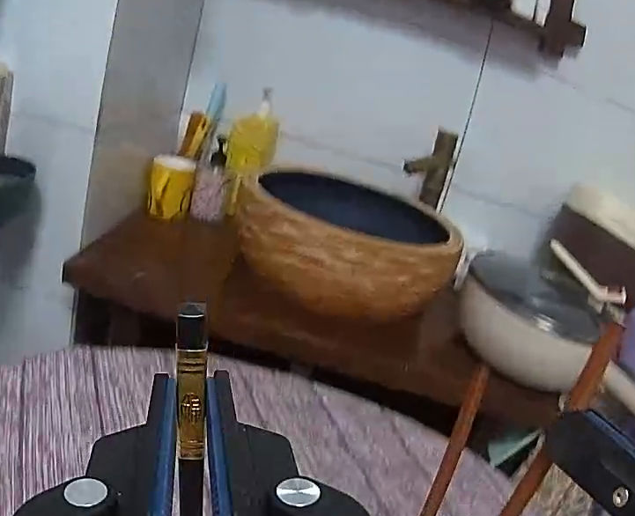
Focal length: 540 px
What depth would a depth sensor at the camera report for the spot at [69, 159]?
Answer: It's about 744mm away.
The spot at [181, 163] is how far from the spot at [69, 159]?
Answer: My estimate is 284mm.
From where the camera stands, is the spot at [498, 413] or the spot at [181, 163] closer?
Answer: The spot at [498, 413], by the look of it.
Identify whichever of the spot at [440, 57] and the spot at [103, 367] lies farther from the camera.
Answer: The spot at [440, 57] sits farther back.
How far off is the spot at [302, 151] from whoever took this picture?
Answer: That's 1114mm.
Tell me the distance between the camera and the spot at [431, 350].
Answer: Its depth is about 806mm.
